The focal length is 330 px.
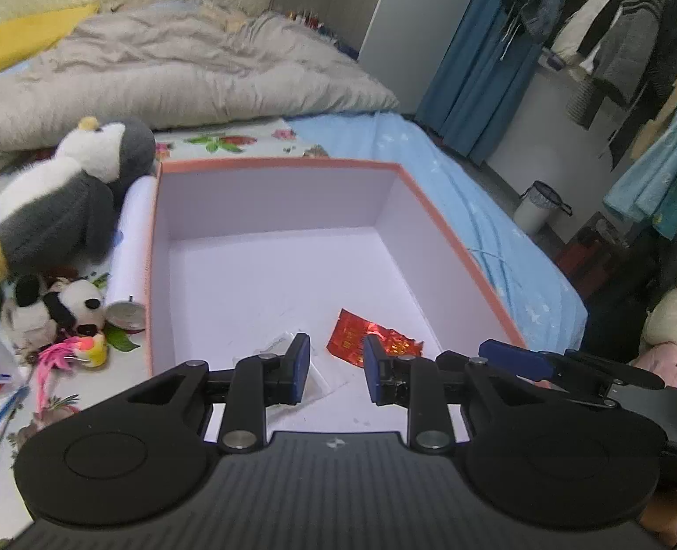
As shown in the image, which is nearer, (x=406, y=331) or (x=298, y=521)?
(x=298, y=521)

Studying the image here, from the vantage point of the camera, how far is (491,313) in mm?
304

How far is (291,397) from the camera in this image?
0.09 metres

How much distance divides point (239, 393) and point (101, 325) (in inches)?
11.24

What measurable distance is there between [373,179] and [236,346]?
0.883 ft

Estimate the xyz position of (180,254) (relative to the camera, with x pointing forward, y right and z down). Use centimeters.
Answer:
(37.2, -19.4, -2.4)

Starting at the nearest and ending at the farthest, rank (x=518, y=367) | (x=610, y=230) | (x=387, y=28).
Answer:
(x=518, y=367), (x=610, y=230), (x=387, y=28)

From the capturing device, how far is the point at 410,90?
1982mm

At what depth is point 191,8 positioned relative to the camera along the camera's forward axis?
708 mm

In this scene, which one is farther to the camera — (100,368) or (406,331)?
(406,331)

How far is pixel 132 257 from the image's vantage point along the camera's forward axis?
29.3 centimetres

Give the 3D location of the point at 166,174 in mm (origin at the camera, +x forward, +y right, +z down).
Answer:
(306, -184, -107)

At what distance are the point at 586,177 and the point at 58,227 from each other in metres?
2.28

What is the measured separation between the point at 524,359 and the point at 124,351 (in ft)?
1.17

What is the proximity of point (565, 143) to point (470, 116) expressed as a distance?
668 mm

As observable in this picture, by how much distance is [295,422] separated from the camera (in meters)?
0.29

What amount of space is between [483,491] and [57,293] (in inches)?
14.41

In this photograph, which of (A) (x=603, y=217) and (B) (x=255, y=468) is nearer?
(B) (x=255, y=468)

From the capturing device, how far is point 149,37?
58.7 cm

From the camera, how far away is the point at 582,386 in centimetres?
15.7

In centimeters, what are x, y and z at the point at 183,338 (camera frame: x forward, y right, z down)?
(30.9, -16.0, 6.6)

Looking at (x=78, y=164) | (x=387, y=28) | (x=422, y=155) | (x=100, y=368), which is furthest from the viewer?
(x=387, y=28)

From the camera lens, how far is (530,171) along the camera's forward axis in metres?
1.86
